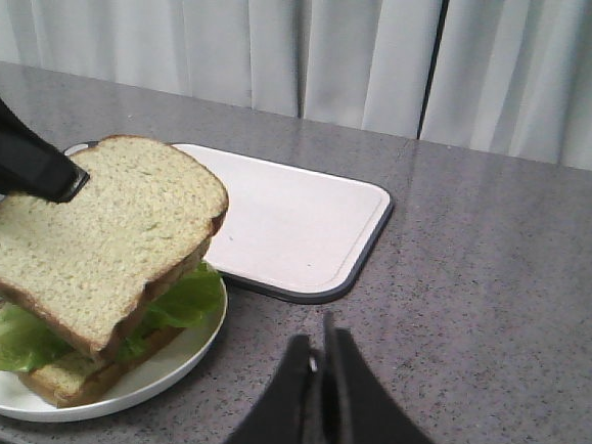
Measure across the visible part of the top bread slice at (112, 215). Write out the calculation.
Actual span ≈ 13.3 cm
Opposite edges: (27, 309), (173, 148)
Span in the image = sqrt((173 - 27)^2 + (309 - 148)^2) = 217 px
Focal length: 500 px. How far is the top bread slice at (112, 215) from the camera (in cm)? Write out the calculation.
Distance from the camera = focal length * actual span / span in the image = 500 * 13.3 / 217 = 30.6 cm
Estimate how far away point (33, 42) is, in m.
0.913
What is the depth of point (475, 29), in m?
0.693
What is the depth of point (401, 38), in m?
0.728
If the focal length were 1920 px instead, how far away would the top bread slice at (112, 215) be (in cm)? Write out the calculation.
Distance from the camera = focal length * actual span / span in the image = 1920 * 13.3 / 217 = 117.7 cm
